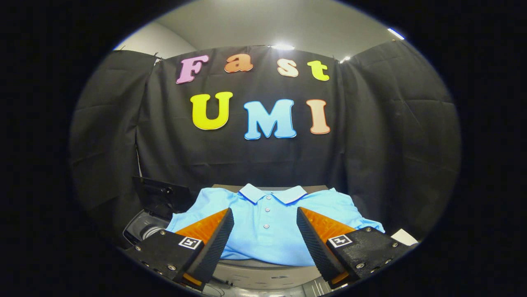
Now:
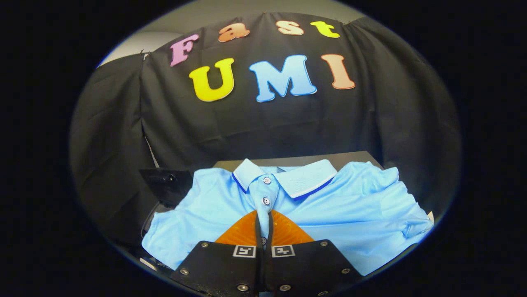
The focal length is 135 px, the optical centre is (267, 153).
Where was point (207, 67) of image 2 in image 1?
[208, 96]
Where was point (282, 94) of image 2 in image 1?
[267, 135]
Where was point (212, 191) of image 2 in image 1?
[222, 202]
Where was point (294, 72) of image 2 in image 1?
[280, 116]
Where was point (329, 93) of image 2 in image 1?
[307, 137]
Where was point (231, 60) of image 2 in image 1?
[230, 94]
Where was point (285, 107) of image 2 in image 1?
[267, 147]
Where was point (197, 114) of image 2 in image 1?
[190, 137]
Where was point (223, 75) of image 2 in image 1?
[220, 108]
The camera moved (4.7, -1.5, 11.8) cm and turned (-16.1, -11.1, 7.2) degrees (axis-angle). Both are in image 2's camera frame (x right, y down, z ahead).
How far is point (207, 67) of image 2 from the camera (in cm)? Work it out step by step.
Match in image 1: (208, 96)
Lens distortion: too large to triangulate
Estimated depth ≈ 65.2 cm
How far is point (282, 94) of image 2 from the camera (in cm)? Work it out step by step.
Match in image 1: (267, 135)
Lens distortion: too large to triangulate
Estimated depth ≈ 70.5 cm
